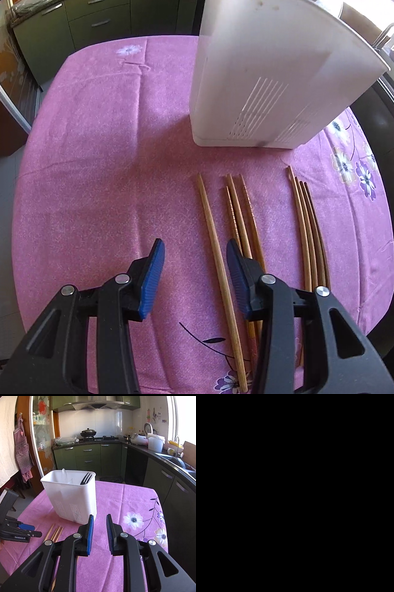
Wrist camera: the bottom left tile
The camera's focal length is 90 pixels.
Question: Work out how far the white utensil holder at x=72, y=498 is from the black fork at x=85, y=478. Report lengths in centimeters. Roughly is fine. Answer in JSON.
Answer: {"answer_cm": 6}

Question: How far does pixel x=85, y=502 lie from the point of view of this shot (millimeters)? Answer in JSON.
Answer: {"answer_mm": 208}

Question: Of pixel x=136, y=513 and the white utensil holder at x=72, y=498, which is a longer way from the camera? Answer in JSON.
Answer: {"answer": "pixel x=136, y=513"}

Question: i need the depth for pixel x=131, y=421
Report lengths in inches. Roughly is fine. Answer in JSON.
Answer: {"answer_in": 63}

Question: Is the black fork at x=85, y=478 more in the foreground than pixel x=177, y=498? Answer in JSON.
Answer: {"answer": true}

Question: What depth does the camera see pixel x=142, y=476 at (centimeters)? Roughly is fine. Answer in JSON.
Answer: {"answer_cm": 100}

